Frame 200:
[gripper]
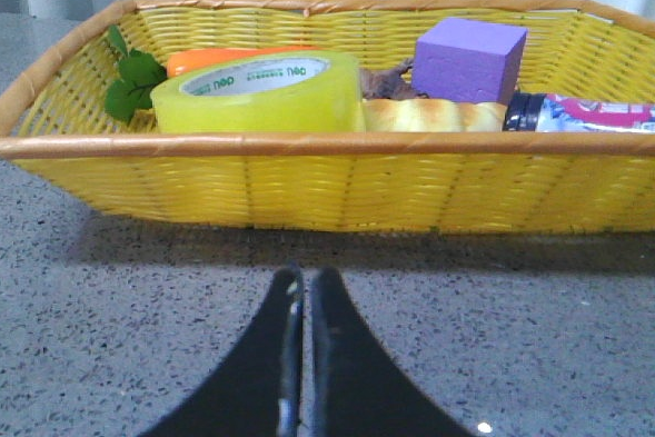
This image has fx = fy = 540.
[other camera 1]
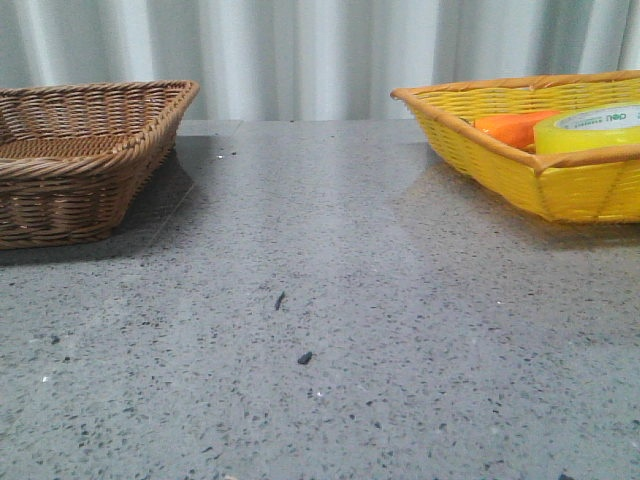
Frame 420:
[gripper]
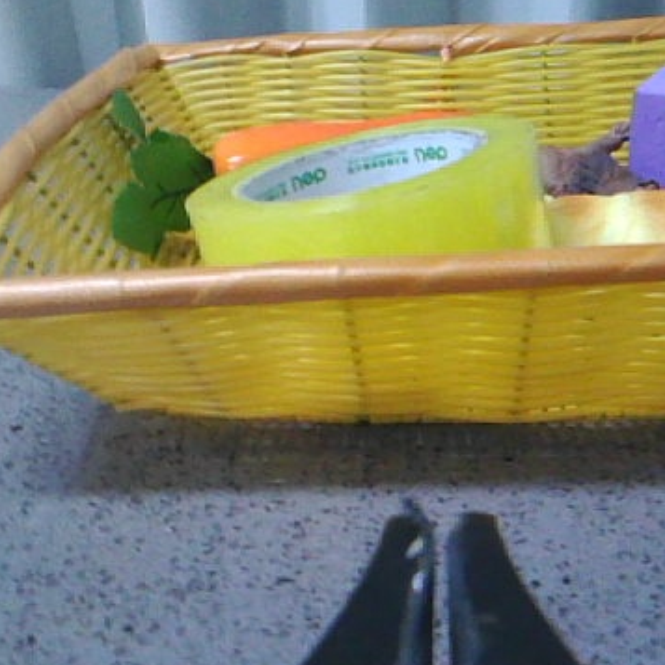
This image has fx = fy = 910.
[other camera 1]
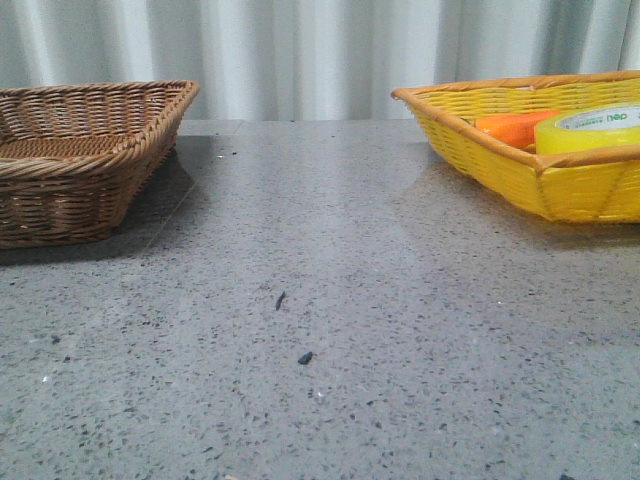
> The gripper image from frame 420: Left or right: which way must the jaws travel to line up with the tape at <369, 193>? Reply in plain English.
Relative to the gripper, the tape at <369, 193> is on the left.
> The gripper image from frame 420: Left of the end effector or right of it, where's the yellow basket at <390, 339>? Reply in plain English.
To center on the yellow basket at <390, 339>, the arm must translate left.
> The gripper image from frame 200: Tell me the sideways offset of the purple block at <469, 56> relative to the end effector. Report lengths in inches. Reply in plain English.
Measured sideways from the fingers, the position of the purple block at <469, 56> is 4in to the right.
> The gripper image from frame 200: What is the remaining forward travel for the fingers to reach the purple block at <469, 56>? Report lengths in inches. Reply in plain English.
In the gripper's forward direction, the gap from the tips to the purple block at <469, 56> measures 10in.
